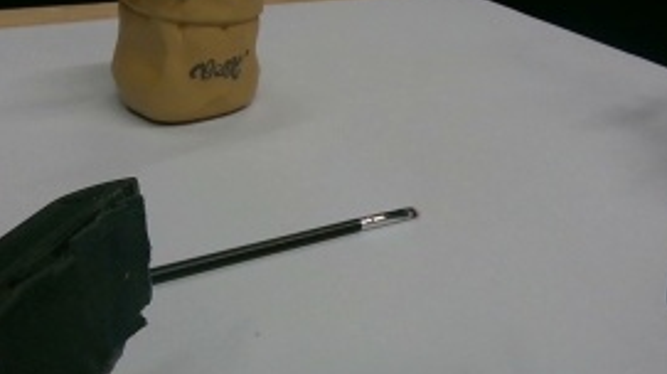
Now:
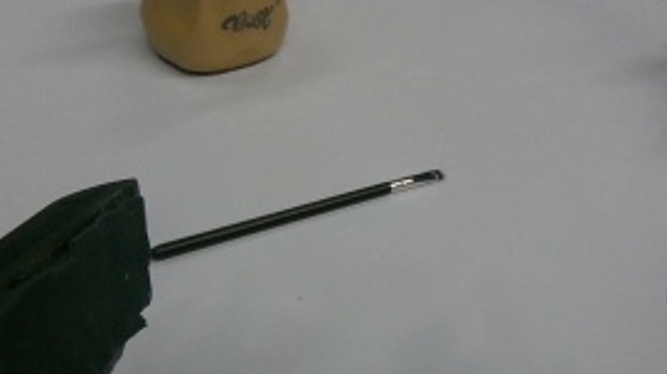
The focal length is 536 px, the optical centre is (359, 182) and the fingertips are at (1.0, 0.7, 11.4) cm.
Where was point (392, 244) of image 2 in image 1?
[362, 279]
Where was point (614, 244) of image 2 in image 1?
[600, 273]
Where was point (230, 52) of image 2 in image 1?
[198, 101]
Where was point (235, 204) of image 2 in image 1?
[199, 242]
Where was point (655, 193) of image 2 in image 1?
[639, 225]
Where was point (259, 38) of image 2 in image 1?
[229, 87]
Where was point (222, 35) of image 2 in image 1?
[190, 83]
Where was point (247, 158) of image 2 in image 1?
[211, 199]
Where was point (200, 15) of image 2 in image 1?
[167, 63]
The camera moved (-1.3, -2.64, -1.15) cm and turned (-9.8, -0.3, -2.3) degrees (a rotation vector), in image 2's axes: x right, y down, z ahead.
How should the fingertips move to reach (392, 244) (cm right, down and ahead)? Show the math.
Match in image 1: (362, 279)
Lens distortion: small
Without the rotation = (362, 279) rotated by (9.8, 0.3, 2.3) degrees = (363, 186)
Shift in y = 186 − 244 = -58 px
Pixels from centre = 186 − 182 = 4 px
Depth = (focal length × move down − pixels from centre × move ahead) ÷ shift = (536 × (-2.64) − 4 × (-1.15)) ÷ (-58) = (-1415.04 − (-4.6)) ÷ (-58) = -1410.44 ÷ (-58) = 24.3 cm
Right of the camera = (x − centre x) × depth ÷ focal length = (392 − 359) × 24.3 ÷ 536 = 1.5 cm
Down from the camera = (y − centre y) × depth ÷ focal length = (244 − 182) × 24.3 ÷ 536 = 2.8 cm
Offset = (right, down, depth) − fingertips = (1.5, 2.8, 24.3) − (1.0, 0.7, 11.4) = (0.5, 2.1, 12.9) cm
Between the fingers? no
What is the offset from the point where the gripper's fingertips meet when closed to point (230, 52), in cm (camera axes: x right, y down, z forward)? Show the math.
Match in image 1: (198, 101)
Lens distortion: small
Without the rotation = (198, 101) rotated by (9.8, 0.3, 2.3) degrees = (200, -3)
Shift in y = -3 − 52 = -55 px
Pixels from centre = -3 − 182 = -185 px
Depth = (focal length × move down − pixels from centre × move ahead) ÷ shift = (536 × (-2.64) − (-185) × (-1.15)) ÷ (-55) = (-1415.04 − 212.75) ÷ (-55) = -1627.79 ÷ (-55) = 29.6 cm
Right of the camera = (x − centre x) × depth ÷ focal length = (230 − 359) × 29.6 ÷ 536 = -7.1 cm
Down from the camera = (y − centre y) × depth ÷ focal length = (52 − 182) × 29.6 ÷ 536 = -7.2 cm
Offset = (right, down, depth) − fingertips = (-7.1, -7.2, 29.6) − (1.0, 0.7, 11.4) = (-8.1, -7.9, 18.2) cm
Between the fingers? no
